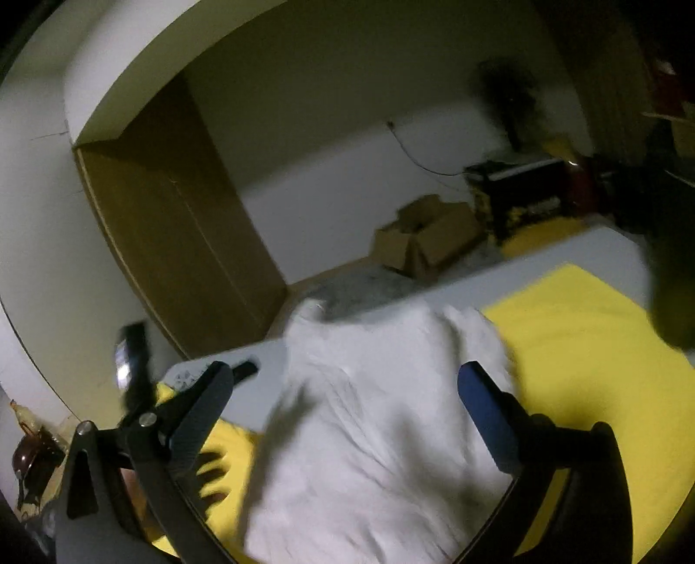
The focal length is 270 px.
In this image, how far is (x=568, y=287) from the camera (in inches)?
13.25

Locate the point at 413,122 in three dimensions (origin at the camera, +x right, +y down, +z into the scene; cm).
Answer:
(41.2, -95.5, 132.5)

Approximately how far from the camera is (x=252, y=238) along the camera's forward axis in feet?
5.51

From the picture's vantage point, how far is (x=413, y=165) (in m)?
1.45

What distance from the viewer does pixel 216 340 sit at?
1.09 m

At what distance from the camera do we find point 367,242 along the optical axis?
5.664ft

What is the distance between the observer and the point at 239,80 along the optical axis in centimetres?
126.8

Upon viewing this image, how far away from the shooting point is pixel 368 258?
5.775 ft

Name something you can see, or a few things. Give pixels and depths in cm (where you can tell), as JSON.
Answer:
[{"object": "jacket", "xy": [382, 412]}, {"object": "brown wardrobe", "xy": [173, 242], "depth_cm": 101.7}]

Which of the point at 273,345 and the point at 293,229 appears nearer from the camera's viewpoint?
the point at 273,345

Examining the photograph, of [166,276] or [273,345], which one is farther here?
[166,276]

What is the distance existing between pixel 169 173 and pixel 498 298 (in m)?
1.45

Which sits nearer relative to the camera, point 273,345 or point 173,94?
point 273,345

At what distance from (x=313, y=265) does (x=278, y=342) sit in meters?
1.25

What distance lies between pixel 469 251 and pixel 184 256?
4.598 ft

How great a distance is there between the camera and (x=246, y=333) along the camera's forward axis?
131.5 cm

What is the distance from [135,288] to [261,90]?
4.527 ft

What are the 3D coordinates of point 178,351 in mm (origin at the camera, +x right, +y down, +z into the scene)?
(-642, 256, 873)
